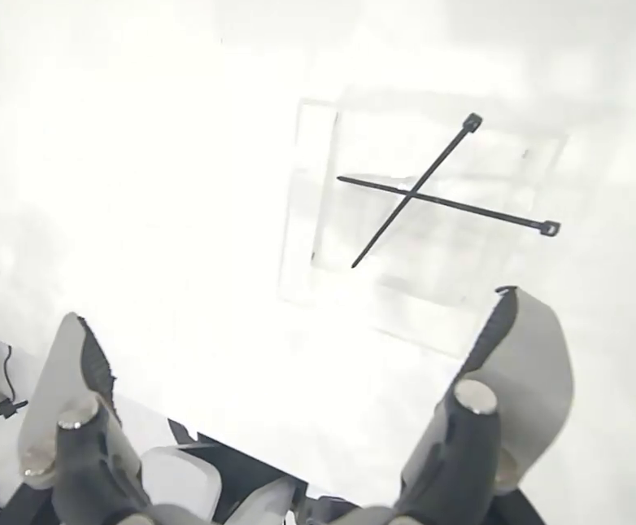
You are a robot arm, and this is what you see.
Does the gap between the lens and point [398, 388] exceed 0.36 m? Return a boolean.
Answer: False
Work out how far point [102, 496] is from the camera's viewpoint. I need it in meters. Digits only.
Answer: 0.055
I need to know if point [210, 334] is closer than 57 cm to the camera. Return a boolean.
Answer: True
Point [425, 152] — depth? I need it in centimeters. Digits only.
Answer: 17.9
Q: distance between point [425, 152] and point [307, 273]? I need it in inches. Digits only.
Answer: 3.5
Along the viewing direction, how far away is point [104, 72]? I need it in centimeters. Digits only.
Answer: 22.1
